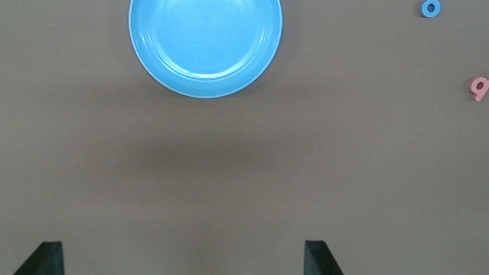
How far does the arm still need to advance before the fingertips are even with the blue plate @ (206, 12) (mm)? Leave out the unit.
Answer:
392
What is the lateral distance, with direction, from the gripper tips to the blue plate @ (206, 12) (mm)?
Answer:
3 right
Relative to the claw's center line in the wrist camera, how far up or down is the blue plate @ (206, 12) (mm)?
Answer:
139 up
